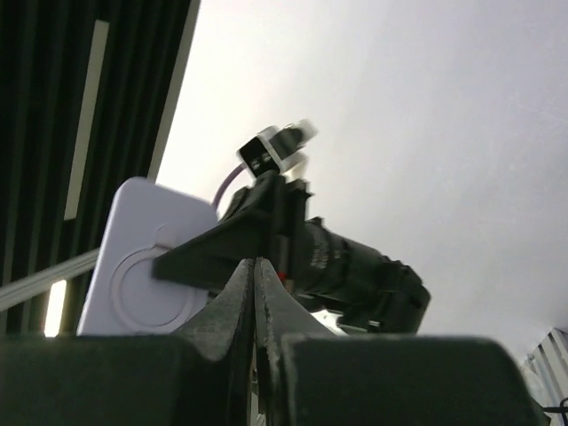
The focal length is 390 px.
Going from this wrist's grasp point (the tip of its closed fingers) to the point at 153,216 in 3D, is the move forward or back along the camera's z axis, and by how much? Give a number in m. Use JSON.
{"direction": "forward", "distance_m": 0.106}

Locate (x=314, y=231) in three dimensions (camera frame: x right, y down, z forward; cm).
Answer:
(2.4, 1.5, 31.2)

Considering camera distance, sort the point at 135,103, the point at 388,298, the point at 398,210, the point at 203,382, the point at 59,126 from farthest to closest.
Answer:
the point at 135,103, the point at 59,126, the point at 398,210, the point at 388,298, the point at 203,382

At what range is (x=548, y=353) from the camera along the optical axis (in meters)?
0.71

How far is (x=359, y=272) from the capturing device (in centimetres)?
33.9

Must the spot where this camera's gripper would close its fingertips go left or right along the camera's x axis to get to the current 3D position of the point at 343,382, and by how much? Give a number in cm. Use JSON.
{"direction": "right", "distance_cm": 1.6}

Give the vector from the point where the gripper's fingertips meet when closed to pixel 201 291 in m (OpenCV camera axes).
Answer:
(-0.045, 0.034, 0.111)

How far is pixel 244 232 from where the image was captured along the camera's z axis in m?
0.28

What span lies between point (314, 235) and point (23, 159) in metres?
2.18

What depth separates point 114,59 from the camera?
2.09 m

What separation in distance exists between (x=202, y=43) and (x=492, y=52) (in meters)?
0.57

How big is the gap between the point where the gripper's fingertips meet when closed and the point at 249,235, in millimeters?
136

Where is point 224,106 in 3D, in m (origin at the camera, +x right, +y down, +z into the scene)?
(-0.137, -0.242, 0.866)

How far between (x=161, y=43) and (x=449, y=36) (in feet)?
6.99

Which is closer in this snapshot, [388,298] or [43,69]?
[388,298]

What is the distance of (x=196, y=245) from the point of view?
259 millimetres

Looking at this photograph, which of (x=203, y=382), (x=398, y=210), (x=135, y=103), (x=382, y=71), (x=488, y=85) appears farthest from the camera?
(x=135, y=103)

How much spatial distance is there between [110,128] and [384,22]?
1996 mm

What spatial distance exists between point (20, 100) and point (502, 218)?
78.31 inches

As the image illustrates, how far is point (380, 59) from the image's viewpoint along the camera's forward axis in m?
0.73

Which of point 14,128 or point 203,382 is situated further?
point 14,128

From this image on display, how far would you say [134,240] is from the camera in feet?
0.79

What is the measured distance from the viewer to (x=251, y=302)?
10.4 cm

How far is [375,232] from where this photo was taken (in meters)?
0.82

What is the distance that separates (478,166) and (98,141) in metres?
2.21

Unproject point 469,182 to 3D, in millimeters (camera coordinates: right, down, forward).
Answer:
(340, -56, 728)

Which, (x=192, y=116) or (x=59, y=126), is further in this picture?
(x=59, y=126)
